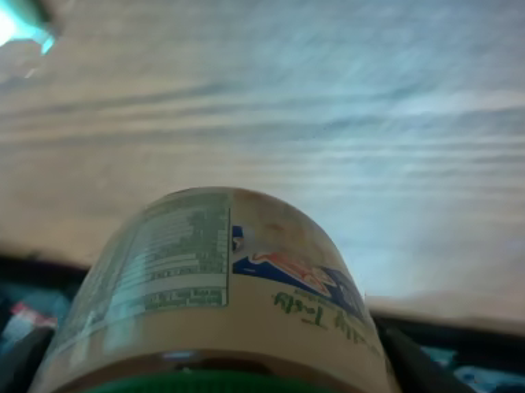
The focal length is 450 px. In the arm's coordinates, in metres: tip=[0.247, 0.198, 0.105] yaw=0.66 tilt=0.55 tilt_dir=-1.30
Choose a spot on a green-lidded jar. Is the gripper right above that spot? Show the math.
Green-lidded jar: pixel (215, 344)
Going straight down, the gripper lands at: (301, 41)
Offset right in the image ≈ 0.000 m
Offset up in the image ≈ 0.031 m (measured in the arm's xy plane; from this camera angle, the point appears below the landing spot)
Image right, in the arm's axes = (cos(yaw), sin(yaw)) = (cos(0.66), sin(0.66)) = (0.790, 0.613)
Image up, in the arm's axes = (-sin(yaw), cos(yaw)) = (-0.613, 0.790)
Move = offset right × image right + offset up × image up = 0.000 × (0.790, 0.613) + 0.031 × (-0.613, 0.790) = (-0.019, 0.024) m
New position = tip + move = (0.247, 0.198) + (-0.019, 0.024) = (0.228, 0.222) m
Distance to move = √((-0.019)² + 0.024²) = 0.031 m
Lined up (within 0.02 m)? 0.031 ≥ 0.02, so no
